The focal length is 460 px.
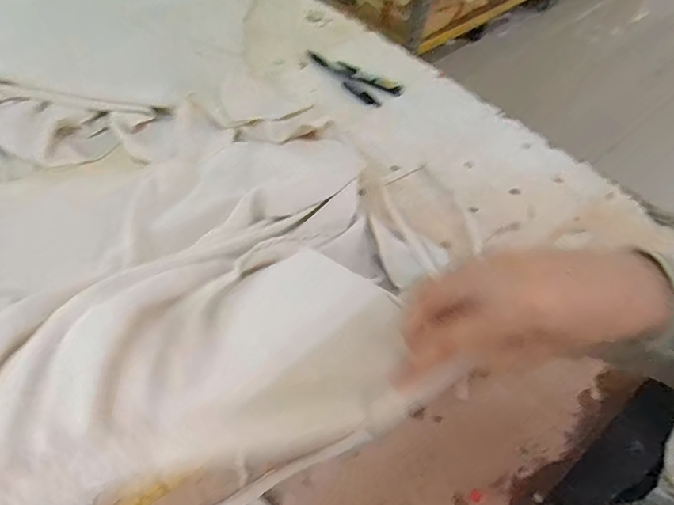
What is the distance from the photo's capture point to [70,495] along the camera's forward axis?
0.753 ft

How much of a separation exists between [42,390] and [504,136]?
50.5 centimetres

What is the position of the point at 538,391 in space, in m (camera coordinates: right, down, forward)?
(0.160, 0.111, 0.380)

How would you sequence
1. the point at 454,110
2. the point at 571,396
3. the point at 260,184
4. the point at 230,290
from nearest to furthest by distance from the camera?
the point at 230,290 → the point at 571,396 → the point at 260,184 → the point at 454,110

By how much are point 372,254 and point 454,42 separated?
6.625 ft

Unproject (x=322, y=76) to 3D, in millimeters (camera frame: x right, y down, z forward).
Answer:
(-19, -228, 591)

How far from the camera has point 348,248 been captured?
16.42 inches

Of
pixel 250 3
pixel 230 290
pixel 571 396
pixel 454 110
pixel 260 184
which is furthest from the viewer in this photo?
pixel 250 3

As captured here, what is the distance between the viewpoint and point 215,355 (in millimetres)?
282

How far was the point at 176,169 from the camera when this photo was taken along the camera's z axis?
472mm

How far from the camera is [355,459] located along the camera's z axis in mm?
338

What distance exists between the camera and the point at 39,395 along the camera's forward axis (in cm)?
25.9

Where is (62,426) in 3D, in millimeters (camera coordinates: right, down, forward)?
(-157, 99, 249)

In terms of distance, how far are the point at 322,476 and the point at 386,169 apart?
1.028 ft

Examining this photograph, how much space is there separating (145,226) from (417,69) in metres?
0.396

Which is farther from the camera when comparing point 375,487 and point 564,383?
point 564,383

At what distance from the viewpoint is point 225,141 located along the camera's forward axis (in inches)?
19.22

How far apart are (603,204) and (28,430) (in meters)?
0.536

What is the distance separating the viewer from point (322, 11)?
682 millimetres

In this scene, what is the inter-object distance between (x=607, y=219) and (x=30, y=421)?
20.55 inches

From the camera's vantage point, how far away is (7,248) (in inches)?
15.55

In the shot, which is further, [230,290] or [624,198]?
[624,198]

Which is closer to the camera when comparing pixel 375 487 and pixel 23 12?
pixel 375 487
